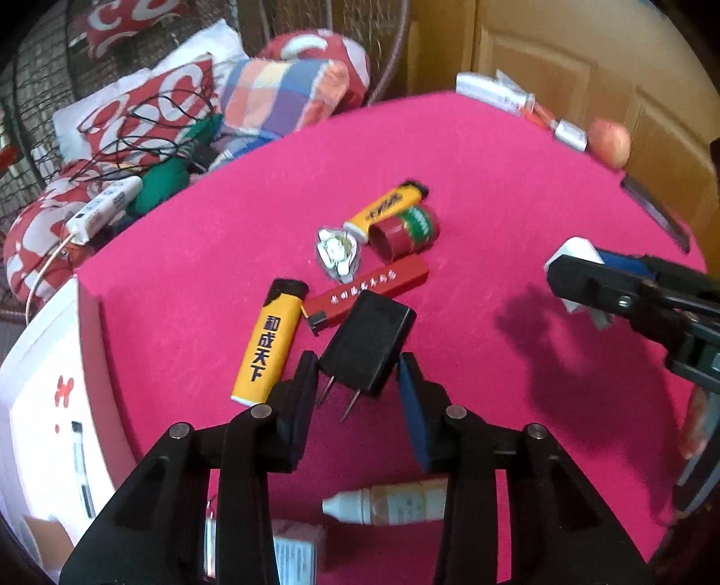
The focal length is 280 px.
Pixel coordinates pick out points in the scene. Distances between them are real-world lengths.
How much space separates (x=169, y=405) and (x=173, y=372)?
2.2cm

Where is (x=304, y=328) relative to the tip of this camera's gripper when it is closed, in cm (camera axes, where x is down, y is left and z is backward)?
(-1.5, 3.0, -2.8)

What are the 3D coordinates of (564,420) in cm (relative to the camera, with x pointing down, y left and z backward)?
(7.3, -12.1, -11.5)

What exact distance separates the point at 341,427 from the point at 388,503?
47 mm

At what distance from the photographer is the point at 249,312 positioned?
6.52 inches

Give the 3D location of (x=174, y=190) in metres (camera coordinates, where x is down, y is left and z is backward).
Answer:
(-0.143, 0.249, -0.301)

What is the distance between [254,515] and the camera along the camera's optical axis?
1.64 inches

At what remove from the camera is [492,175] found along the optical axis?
240mm

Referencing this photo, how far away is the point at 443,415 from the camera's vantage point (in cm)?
7.7

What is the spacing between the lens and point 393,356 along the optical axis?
113 millimetres

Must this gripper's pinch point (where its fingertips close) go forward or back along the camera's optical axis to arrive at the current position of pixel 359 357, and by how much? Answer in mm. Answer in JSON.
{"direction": "back", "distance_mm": 19}

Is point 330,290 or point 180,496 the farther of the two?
point 330,290

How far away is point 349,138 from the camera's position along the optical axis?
285 millimetres

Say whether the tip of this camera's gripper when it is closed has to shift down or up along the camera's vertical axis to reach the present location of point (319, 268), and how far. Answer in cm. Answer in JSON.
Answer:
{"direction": "up", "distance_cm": 5.2}

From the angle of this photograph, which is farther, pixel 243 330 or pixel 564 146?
pixel 564 146

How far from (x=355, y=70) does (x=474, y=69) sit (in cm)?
30.7

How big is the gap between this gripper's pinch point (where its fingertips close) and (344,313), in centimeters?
3.3

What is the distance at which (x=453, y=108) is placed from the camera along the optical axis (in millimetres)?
351

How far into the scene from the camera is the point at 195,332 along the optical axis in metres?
0.159

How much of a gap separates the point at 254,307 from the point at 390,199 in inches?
4.94

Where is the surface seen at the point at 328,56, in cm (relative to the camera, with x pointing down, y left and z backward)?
(-32.3, 3.8, -27.1)

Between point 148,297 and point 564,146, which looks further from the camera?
point 564,146

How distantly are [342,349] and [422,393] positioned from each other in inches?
1.56

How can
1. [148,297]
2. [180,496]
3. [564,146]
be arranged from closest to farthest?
[180,496] → [148,297] → [564,146]

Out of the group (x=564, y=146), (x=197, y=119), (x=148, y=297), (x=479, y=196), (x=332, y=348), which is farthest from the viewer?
(x=197, y=119)

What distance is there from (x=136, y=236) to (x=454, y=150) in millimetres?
362

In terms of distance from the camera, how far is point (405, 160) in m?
0.254
